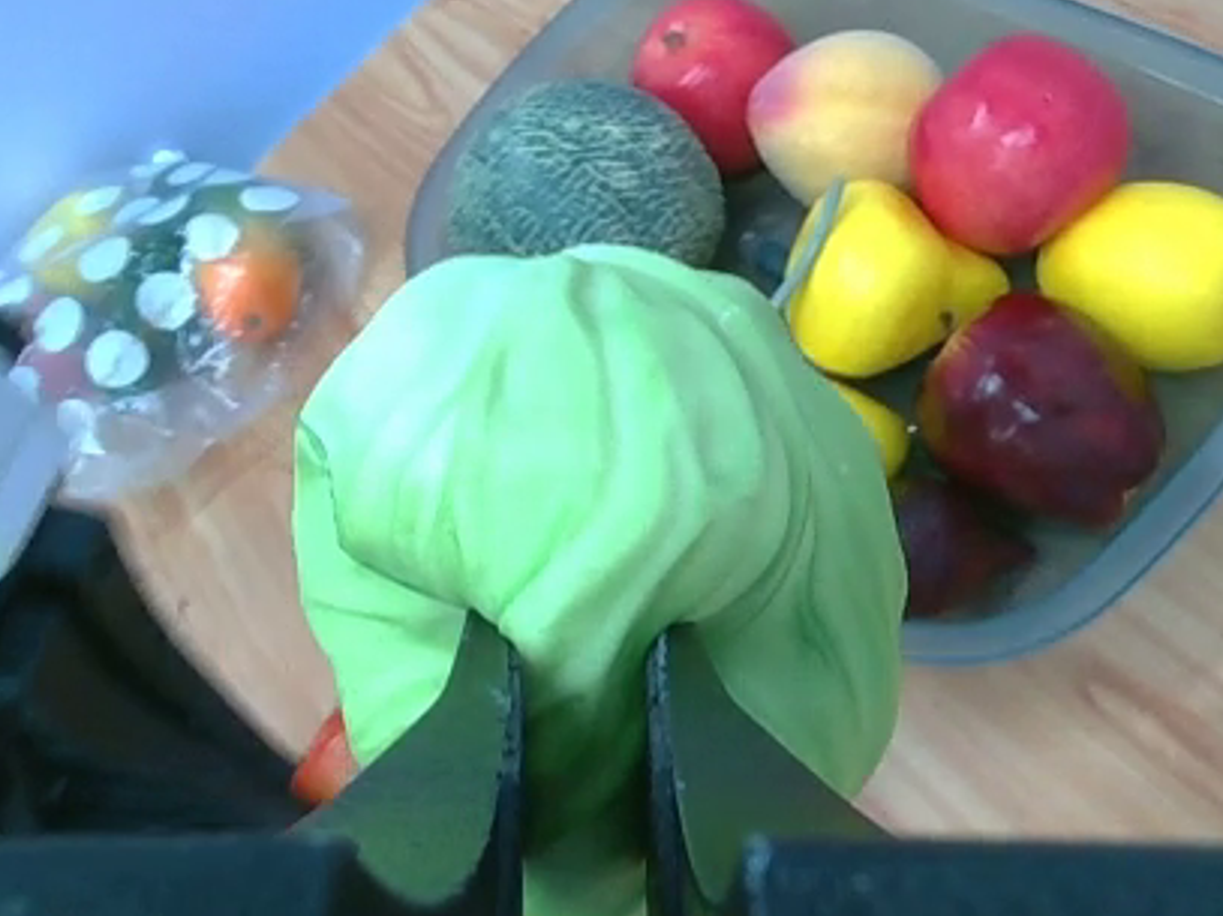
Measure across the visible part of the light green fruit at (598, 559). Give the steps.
Actual span ≈ 7.7 cm
Edge pixels: (350, 730), (841, 394)
Span in pixels = √((841 − 350)² + (730 − 394)²) = 595 px
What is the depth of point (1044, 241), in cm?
43.6
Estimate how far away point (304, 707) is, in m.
0.54
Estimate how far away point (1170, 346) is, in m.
0.41
